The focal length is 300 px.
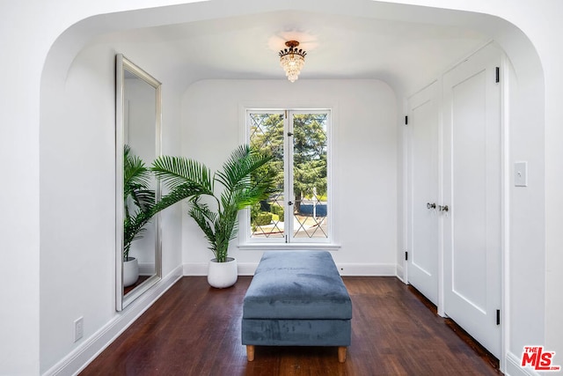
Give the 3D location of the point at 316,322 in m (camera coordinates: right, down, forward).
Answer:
(0.22, 0.84, 1.89)

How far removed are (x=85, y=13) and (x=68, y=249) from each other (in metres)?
1.30

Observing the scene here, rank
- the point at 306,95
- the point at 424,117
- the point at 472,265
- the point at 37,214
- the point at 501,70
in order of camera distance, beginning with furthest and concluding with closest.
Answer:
the point at 306,95, the point at 424,117, the point at 472,265, the point at 501,70, the point at 37,214

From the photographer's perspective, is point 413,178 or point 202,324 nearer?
point 202,324

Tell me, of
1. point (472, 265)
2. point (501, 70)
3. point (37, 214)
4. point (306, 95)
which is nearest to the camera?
point (37, 214)

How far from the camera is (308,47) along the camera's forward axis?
9.07ft

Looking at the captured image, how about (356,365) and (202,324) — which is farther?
(202,324)

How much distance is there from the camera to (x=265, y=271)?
2.32 m

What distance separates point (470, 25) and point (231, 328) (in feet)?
8.43

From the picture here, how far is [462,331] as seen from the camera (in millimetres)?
2338

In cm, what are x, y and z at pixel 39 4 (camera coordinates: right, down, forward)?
(-125, -95, 157)

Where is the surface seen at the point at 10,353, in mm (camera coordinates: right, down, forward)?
(-1402, 857, 1568)

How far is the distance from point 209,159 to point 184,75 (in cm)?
100

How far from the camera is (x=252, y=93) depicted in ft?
12.2

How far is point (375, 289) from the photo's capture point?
328cm

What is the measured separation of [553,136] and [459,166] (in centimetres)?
85

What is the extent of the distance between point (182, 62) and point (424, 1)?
2381mm

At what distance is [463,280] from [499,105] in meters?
1.31

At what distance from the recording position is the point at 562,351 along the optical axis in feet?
5.08

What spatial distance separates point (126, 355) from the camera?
2.04 metres

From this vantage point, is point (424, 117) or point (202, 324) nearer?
point (202, 324)

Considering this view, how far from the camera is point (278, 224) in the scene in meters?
3.84

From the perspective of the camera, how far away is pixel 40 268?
157cm
